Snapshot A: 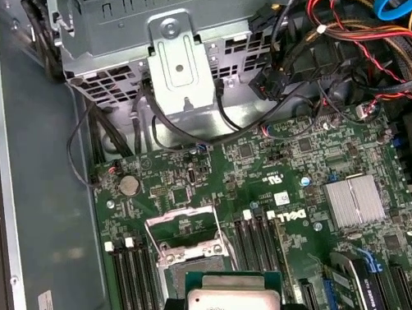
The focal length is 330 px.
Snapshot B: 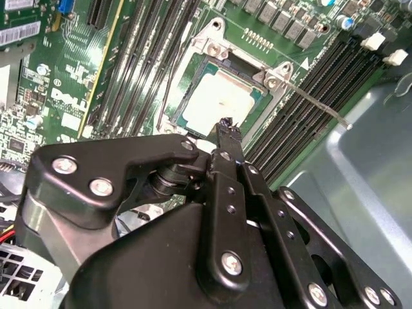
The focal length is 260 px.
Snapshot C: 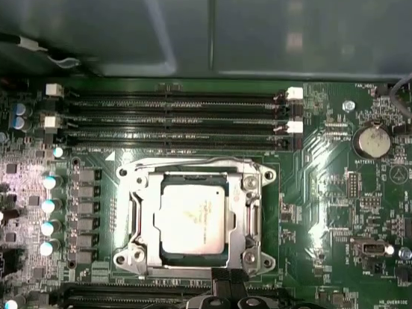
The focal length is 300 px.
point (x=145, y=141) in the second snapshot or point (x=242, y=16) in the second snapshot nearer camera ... point (x=145, y=141) in the second snapshot
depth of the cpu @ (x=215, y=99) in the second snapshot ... 181 millimetres
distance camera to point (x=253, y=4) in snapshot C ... 113 millimetres
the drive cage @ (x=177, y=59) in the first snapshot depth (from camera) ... 261 millimetres
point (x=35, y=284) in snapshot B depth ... 226 millimetres
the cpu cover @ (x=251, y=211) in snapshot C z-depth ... 183 millimetres
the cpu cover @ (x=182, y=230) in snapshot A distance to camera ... 323 millimetres
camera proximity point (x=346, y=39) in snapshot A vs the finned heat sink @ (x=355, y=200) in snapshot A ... point (x=346, y=39) in snapshot A
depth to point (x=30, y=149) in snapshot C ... 194 millimetres
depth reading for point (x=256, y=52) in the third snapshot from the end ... 306 millimetres
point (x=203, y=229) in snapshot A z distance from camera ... 322 millimetres
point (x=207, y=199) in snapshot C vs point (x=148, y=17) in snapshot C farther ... point (x=207, y=199) in snapshot C
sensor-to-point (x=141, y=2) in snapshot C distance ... 117 millimetres
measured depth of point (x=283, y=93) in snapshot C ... 182 millimetres
